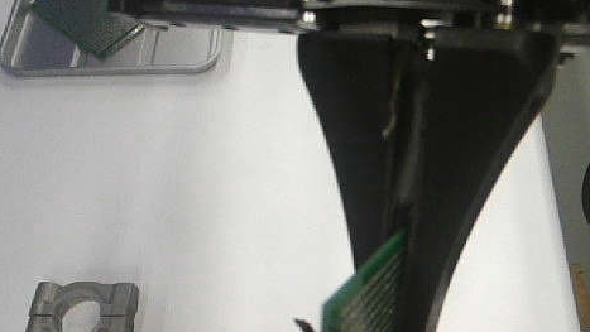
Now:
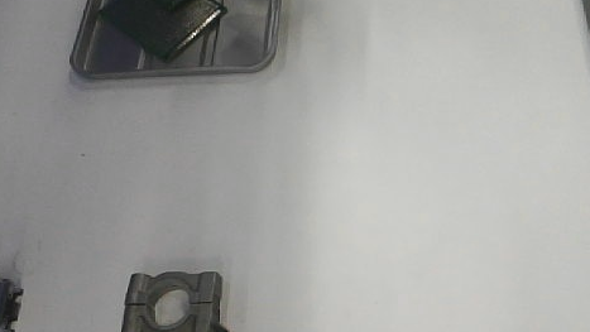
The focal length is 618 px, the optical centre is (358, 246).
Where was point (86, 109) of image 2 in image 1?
[7, 104]
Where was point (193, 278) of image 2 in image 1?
[107, 289]
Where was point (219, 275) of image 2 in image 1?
[135, 287]
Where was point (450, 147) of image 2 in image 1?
hidden
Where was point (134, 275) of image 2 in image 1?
[42, 284]
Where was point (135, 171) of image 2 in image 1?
[55, 172]
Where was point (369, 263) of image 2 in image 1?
[296, 281]
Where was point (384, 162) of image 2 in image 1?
[319, 178]
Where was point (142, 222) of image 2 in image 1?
[57, 227]
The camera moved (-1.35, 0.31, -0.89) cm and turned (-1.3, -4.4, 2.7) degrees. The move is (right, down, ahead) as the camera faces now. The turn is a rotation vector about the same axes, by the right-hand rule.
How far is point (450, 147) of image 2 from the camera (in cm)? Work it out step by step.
Match in image 1: hidden, so can't triangulate
Depth ≈ 37.8 cm
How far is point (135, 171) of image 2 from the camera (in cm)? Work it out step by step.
Match in image 1: (55, 172)
Lens distortion: small
Corrected for the turn = (55, 172) rotated by (1.3, 4.4, -2.7) degrees = (108, 173)
Parallax in x = 108 - 135 = -27 px
Pixels from centre = 108 - 358 = -250 px
Depth = (focal length * move right - pixels from centre * move ahead) / parallax = (618 * (-1.35) - (-250) * (-0.89)) / (-27) = (-834.3 - 222.5) / (-27) = -1056.8 / (-27) = 39.1 cm
